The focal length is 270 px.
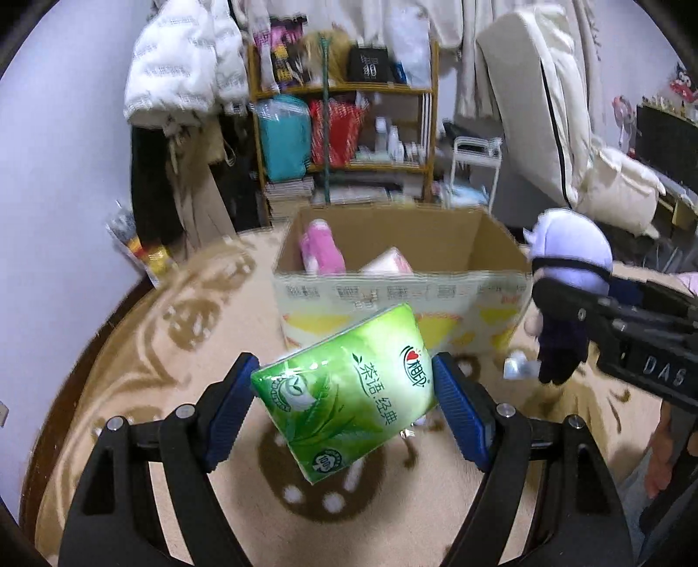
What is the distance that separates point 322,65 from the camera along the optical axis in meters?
0.751

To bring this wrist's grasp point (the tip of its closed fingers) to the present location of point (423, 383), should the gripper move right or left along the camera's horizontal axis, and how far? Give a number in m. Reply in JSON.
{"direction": "right", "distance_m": 0.034}

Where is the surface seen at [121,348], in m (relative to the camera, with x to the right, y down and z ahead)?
(-0.348, 0.099, 0.301)

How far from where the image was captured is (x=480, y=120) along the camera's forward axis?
3.245ft

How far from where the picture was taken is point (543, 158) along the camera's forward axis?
2.101 ft

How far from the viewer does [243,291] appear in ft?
1.221

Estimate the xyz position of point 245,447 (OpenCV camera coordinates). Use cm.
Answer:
(-8.8, 14.4, 19.5)

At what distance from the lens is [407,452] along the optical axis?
197mm

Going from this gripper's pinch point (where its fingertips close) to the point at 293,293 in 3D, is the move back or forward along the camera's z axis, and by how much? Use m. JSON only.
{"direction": "forward", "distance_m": 0.076}

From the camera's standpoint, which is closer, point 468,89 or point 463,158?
point 463,158

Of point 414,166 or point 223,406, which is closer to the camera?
point 223,406

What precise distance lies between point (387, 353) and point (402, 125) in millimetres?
1235

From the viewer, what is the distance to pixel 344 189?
1.067 m

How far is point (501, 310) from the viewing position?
0.744ft

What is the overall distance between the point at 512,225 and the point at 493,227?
1367mm

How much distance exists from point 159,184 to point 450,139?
1.039m

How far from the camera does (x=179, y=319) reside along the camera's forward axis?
33.0cm

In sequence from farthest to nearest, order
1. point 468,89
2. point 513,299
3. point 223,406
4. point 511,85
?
point 468,89 > point 511,85 > point 513,299 > point 223,406

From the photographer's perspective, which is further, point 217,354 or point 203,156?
point 203,156

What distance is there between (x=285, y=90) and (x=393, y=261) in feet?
3.043

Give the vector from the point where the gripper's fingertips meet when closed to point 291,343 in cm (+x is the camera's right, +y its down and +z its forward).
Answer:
(-5.0, 2.0, 11.5)

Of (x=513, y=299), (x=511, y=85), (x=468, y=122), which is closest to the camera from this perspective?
(x=513, y=299)

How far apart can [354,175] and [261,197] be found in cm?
38.9

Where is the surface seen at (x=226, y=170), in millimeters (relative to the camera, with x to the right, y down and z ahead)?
(-498, -479, 977)

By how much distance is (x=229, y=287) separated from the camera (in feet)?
1.254

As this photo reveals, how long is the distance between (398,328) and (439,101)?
1.327 meters

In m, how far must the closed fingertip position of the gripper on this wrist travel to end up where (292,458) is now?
0.135
